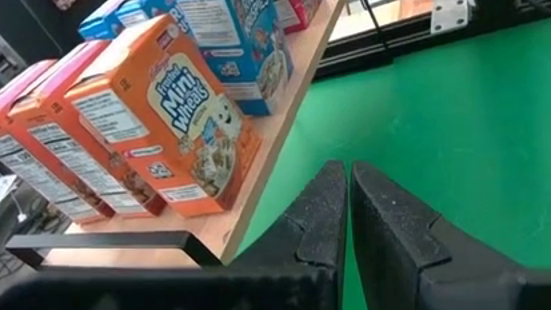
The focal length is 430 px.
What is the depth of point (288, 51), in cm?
40.6
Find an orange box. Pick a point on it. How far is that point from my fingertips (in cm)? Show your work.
Where the fingertips would meet: at (348, 178), depth ≈ 11.0 cm
Orange box: at (146, 94), depth ≈ 25.2 cm
Ahead = object depth - fingertip depth = 25.2 - 11.0 = 14.2 cm
Right of the fingertips ≈ -10.5 cm
Down from the fingertips ≈ -2.4 cm
Straight-line distance = sqrt(ahead^2 + right^2 + down^2) = sqrt(14.2^2 + (-10.5)^2 + (-2.4)^2) = 17.8 cm
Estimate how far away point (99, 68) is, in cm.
24.7
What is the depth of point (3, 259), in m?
2.37
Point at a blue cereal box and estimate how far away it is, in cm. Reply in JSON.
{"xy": [238, 32], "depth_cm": 32.1}
